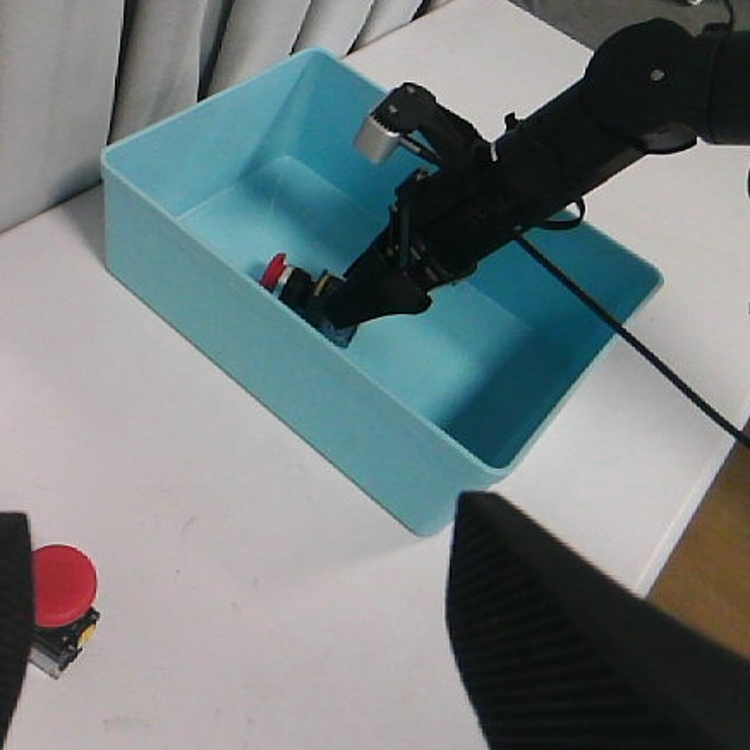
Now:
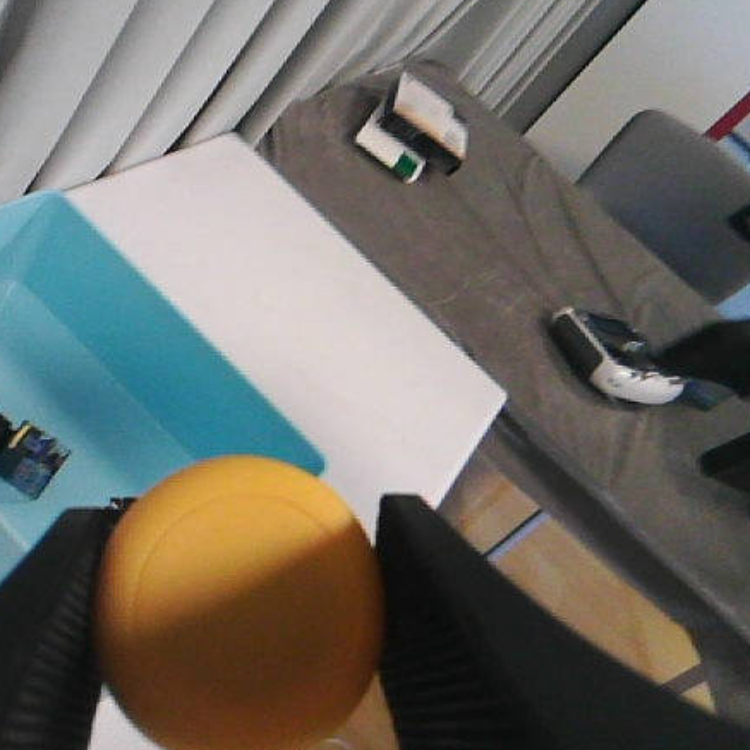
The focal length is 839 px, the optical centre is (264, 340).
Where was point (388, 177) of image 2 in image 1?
[669, 2]
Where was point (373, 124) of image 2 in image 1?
out of view
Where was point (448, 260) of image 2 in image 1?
out of view
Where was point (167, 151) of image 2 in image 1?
[414, 16]
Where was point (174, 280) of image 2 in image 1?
hidden
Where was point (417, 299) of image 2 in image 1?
hidden
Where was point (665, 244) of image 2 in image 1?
out of view
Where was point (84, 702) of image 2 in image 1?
on the gripper
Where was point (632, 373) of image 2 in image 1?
out of view
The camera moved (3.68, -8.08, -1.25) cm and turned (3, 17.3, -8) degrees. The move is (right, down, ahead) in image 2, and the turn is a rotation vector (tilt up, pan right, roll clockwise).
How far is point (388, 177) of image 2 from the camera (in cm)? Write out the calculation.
Match in image 1: (669, 2)
Lens distortion: small
With the camera's turn undone = (669, 2) rotated by (-3, -17.3, 8) degrees = (420, 118)
Shift in y = 118 - 177 = -59 px
Pixels from centre = 118 - 340 = -222 px
Depth = (focal length · move down - pixels from centre · move ahead) / shift = (839 · (-8.08) - (-222) · (-1.25)) / (-59) = (-6779.12 - 277.5) / (-59) = -7056.62 / (-59) = 119.6 cm
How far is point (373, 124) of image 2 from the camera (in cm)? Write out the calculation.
Match in image 1: out of view, so can't triangulate
Depth by eye ≈ 123.3 cm
